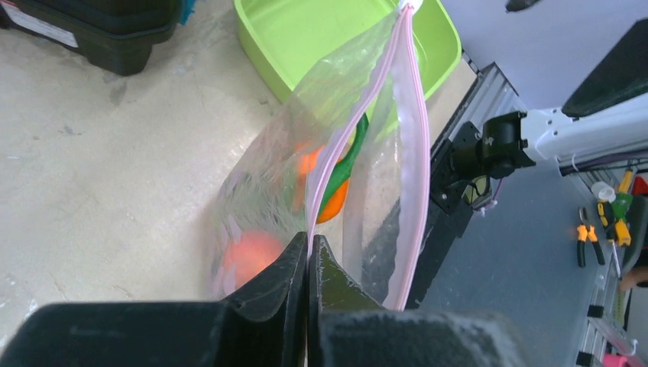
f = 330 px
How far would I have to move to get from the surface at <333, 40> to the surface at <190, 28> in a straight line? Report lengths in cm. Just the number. 22.3
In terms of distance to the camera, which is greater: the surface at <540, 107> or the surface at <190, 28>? surface at <540, 107>
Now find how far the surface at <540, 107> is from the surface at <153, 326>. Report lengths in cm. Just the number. 89.9
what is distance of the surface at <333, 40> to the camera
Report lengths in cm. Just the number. 54.5
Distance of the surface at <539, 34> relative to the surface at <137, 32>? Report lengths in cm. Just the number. 70.8
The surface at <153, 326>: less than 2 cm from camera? nope
